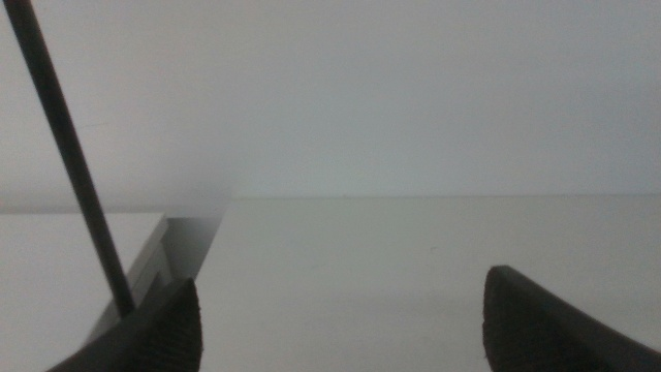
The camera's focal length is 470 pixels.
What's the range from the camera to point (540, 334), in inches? 3.6 in
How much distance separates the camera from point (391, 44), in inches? 23.1 in
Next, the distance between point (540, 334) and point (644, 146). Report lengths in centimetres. 68.8 cm
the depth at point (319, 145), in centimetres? 66.3 cm
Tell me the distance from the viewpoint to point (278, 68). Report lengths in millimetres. 608 mm
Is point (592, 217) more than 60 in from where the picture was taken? no
